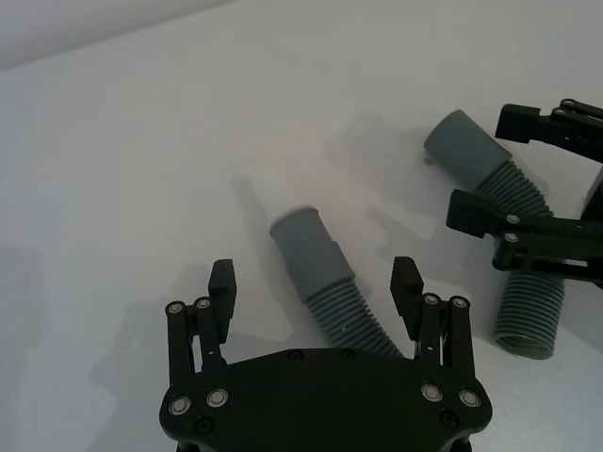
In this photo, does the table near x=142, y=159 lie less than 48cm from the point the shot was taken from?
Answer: Yes.
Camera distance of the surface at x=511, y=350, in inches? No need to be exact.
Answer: 8in.
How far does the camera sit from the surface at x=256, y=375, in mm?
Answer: 107mm.
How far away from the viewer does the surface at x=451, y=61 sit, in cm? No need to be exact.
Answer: 29cm.
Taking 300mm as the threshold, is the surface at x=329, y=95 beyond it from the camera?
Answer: No.
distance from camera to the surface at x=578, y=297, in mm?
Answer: 228mm.
